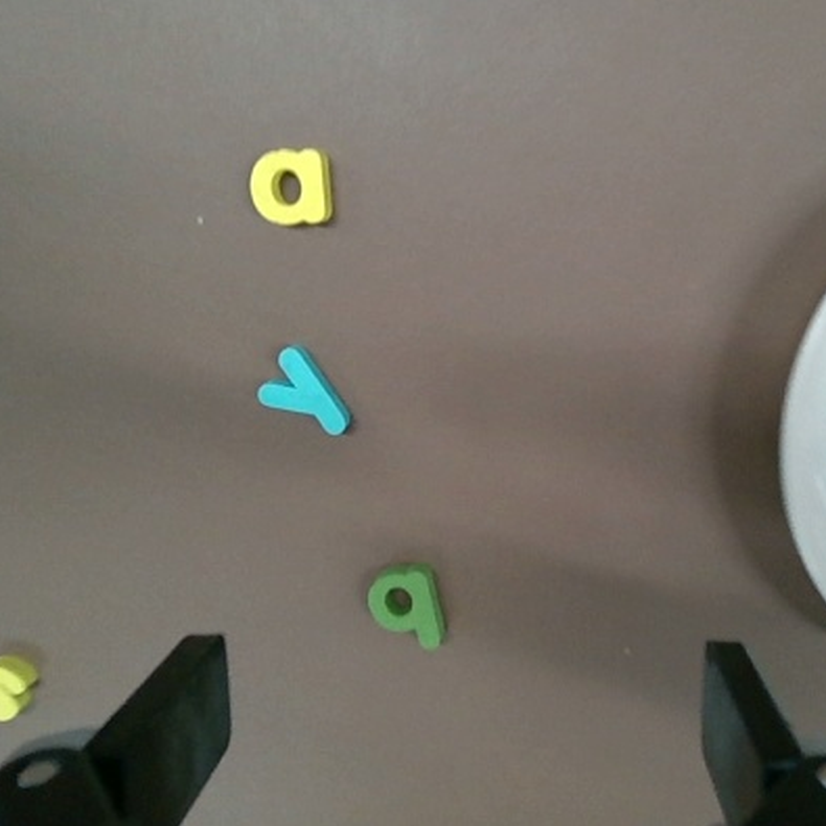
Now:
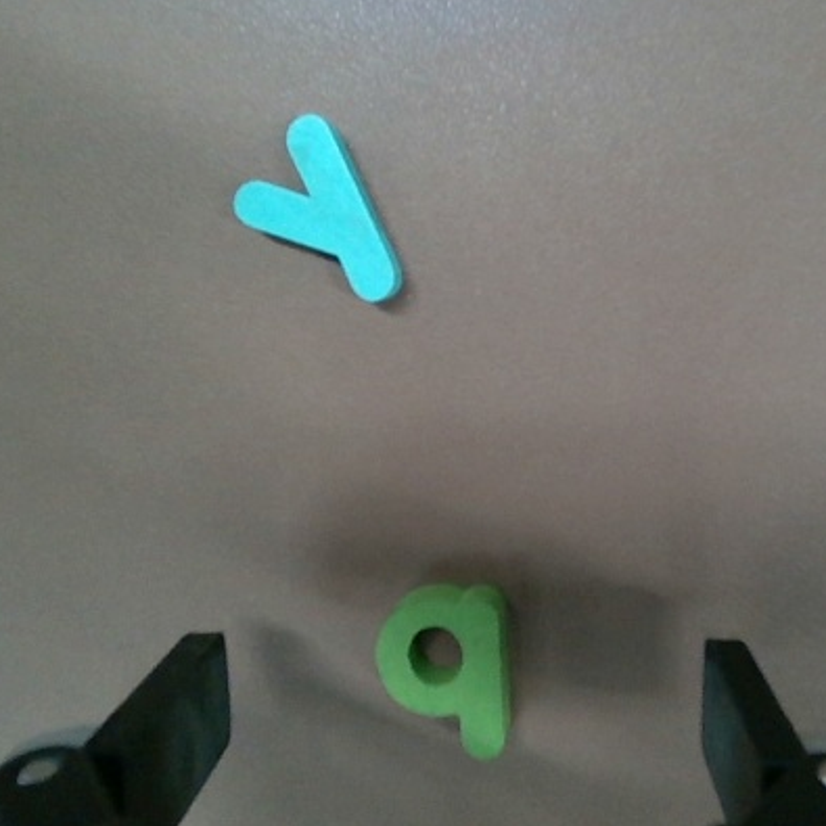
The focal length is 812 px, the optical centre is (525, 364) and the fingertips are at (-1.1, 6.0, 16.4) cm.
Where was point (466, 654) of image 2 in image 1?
[414, 600]
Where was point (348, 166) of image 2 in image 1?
[314, 371]
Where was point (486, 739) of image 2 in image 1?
[431, 640]
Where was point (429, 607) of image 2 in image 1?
[392, 578]
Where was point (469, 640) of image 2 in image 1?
[414, 592]
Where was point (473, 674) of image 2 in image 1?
[419, 609]
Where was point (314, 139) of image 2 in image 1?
[295, 358]
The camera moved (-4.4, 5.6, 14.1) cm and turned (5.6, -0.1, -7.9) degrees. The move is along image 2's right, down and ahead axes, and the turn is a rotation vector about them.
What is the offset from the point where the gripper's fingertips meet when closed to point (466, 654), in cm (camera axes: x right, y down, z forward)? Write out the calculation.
Match in image 1: (414, 600)
Lens distortion: small
With the camera's turn undone = (414, 600) rotated by (-5.6, 0.1, 7.9) degrees = (374, 670)
Disparity in x = 374 - 466 = -92 px
Pixels from centre = 374 - 525 = -151 px
Depth = (focal length · move right - pixels from centre · move ahead) / disparity = (812 · (-4.4) - (-151) · 14.1) / (-92) = (-3572.8 - (-2129.1)) / (-92) = -1443.7 / (-92) = 15.7 cm
Right of the camera = (x - centre x) · depth / focal length = (466 - 525) · 15.7 / 812 = -1.1 cm
Down from the camera = (y - centre y) · depth / focal length = (654 - 364) · 15.7 / 812 = 5.6 cm
From the fingertips = (right, down, depth) - fingertips = (-1.1, 5.6, 15.7) - (-1.1, 6.0, 16.4) = (0.0, -0.4, -0.7) cm
Would the fingertips close on that exact spot? yes
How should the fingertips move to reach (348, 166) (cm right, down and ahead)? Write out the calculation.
Match in image 1: (314, 371)
Lens distortion: small
With the camera's turn undone = (314, 371) rotated by (-5.6, 0.1, 7.9) degrees = (310, 421)
Disparity in y = 421 - 166 = 255 px
Pixels from centre = 421 - 364 = 57 px
Depth = (focal length · move down - pixels from centre · move ahead) / disparity = (812 · 5.6 - 57 · 14.1) / 255 = (4547.2 - 803.7) / 255 = 3743.5 / 255 = 14.7 cm
Right of the camera = (x - centre x) · depth / focal length = (348 - 525) · 14.7 / 812 = -3.2 cm
Down from the camera = (y - centre y) · depth / focal length = (166 - 364) · 14.7 / 812 = -3.6 cm
From the fingertips = (right, down, depth) - fingertips = (-3.2, -3.6, 14.7) - (-1.1, 6.0, 16.4) = (-2.1, -9.6, -1.7) cm
Would the fingertips close on that exact spot? no
